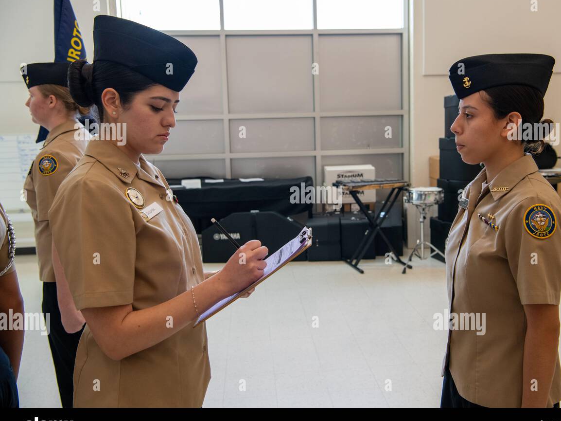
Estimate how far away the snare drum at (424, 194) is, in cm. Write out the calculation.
Edge pixels: (404, 197), (443, 195)
Physical size ≈ 39.7 cm
Size in the image = √((443 − 404)² + (197 − 195)²) = 39 px
Focal length ≈ 540 px
Depth = focal length × physical size ÷ size in the image = 540 × 39.7 ÷ 39 = 549.7 cm
